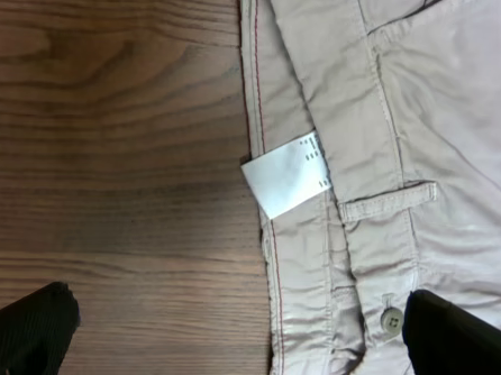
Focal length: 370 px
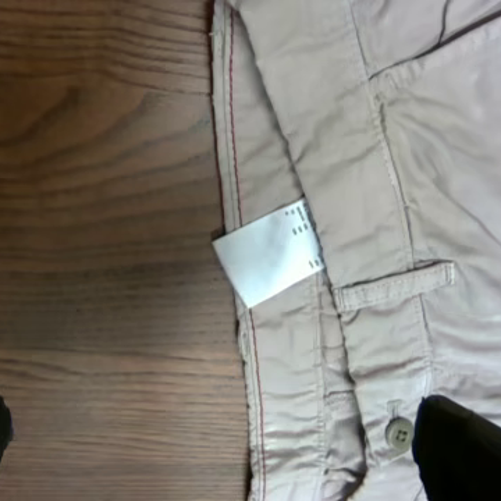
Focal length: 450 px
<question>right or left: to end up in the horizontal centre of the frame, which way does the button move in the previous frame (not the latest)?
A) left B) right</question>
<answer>A) left</answer>
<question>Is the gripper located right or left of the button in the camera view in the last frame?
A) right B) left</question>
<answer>B) left</answer>
